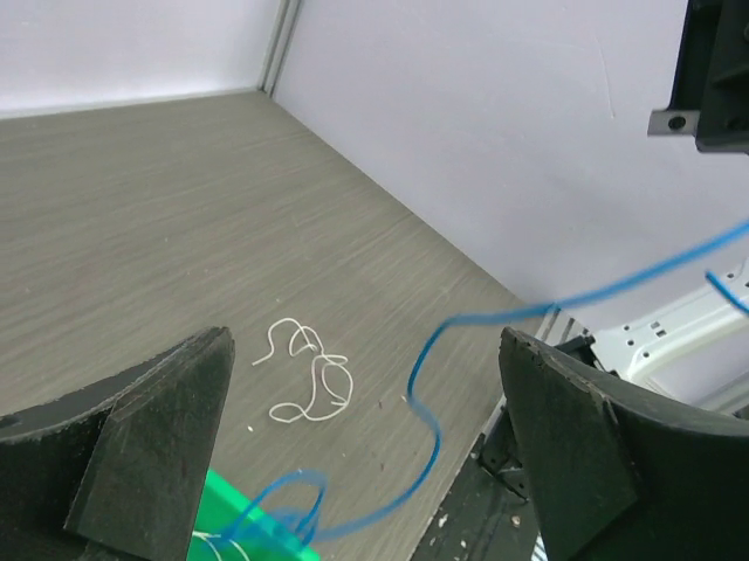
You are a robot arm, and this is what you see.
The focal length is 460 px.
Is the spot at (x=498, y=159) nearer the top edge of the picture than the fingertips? Yes.
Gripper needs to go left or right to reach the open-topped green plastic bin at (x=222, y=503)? Left.
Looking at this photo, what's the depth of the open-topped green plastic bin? 317 millimetres.
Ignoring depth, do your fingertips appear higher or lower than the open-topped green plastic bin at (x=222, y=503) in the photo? Higher.
